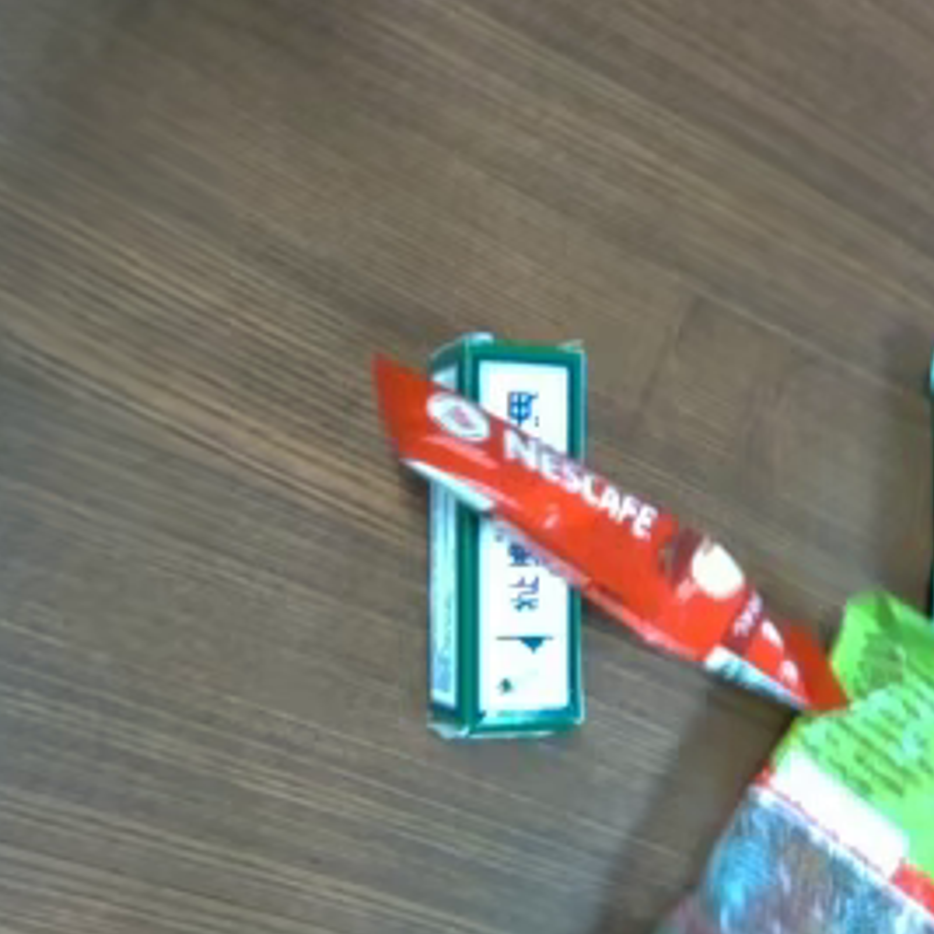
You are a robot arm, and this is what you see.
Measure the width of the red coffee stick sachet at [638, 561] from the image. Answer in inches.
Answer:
1
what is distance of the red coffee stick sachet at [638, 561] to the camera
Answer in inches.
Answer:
11
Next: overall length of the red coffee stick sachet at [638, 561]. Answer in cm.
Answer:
15
